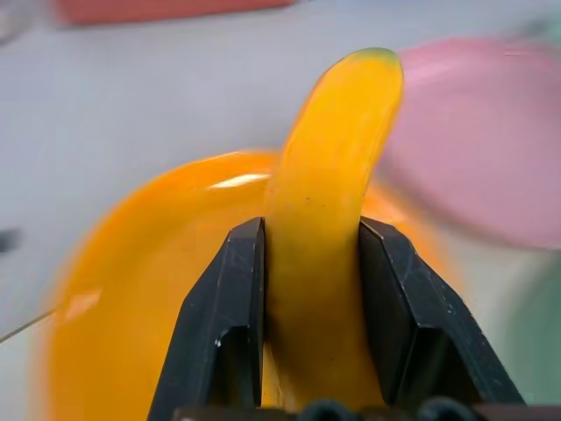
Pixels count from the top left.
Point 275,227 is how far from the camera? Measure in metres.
0.083 m
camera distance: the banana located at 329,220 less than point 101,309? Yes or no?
yes
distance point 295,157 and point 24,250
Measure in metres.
0.199 m
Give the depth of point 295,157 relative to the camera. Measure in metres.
0.087 m
